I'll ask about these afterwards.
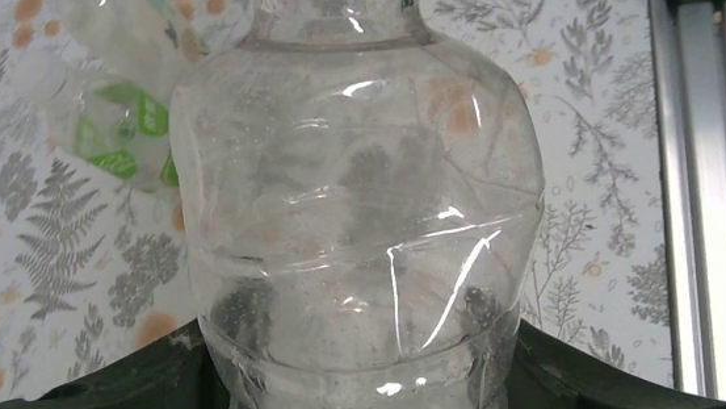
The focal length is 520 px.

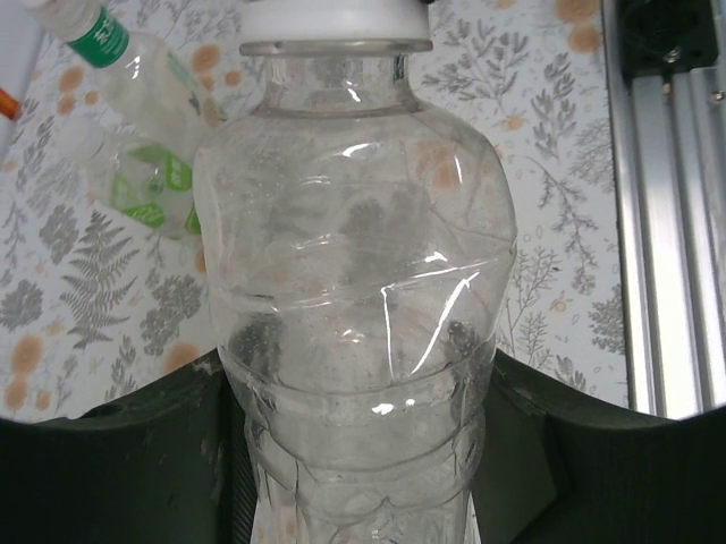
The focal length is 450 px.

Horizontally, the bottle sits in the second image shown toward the left.
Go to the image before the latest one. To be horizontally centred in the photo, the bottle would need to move right.
